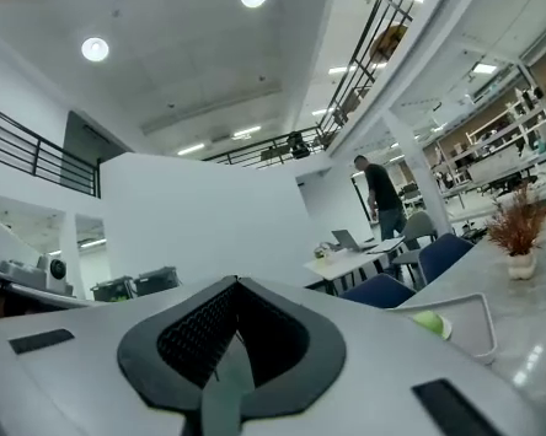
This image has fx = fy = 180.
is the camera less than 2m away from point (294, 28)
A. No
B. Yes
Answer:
A.
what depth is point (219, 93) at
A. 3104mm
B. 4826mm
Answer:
B.
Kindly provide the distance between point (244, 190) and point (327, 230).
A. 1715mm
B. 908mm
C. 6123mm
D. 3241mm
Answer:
D.
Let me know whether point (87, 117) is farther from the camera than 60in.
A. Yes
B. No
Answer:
A.
